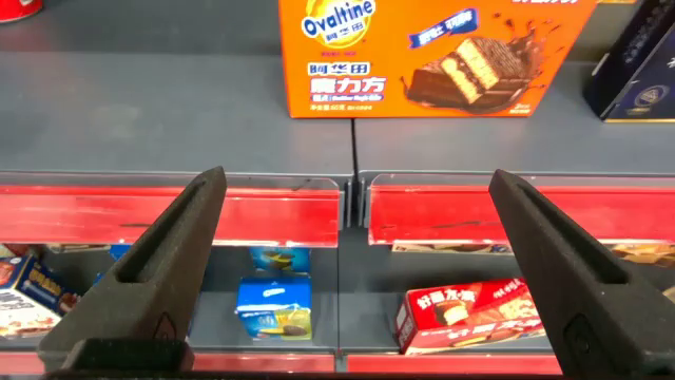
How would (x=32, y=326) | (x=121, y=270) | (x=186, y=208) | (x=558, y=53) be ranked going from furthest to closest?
(x=32, y=326) → (x=558, y=53) → (x=186, y=208) → (x=121, y=270)

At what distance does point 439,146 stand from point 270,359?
462mm

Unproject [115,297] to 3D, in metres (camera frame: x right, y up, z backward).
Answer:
(-0.046, -0.023, -0.071)

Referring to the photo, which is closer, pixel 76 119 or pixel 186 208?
pixel 186 208

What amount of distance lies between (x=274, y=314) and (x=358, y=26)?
0.385m

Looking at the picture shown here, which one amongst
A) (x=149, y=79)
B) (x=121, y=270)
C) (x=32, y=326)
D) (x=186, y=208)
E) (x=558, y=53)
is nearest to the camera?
(x=121, y=270)

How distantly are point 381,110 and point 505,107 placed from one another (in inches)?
3.57

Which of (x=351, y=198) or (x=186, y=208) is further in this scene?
(x=351, y=198)

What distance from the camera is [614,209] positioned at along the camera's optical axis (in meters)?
0.223

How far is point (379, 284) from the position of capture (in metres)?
0.601

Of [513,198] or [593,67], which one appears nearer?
[513,198]

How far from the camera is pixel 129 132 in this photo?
0.796 feet

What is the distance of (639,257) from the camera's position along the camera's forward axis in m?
0.593

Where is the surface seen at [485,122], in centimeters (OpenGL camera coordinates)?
(11.1, 4.9, -25.3)

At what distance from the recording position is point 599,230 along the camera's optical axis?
0.747 ft

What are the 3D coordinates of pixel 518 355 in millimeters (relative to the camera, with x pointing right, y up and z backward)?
(289, -264, -539)

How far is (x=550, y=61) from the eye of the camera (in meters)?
0.220

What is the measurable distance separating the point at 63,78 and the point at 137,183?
0.477 feet

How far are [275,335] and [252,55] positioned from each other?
1.347 feet

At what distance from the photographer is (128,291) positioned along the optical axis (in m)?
0.073

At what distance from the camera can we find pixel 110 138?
0.238m

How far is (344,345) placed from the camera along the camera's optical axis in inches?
21.49

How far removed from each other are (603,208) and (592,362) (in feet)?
0.633
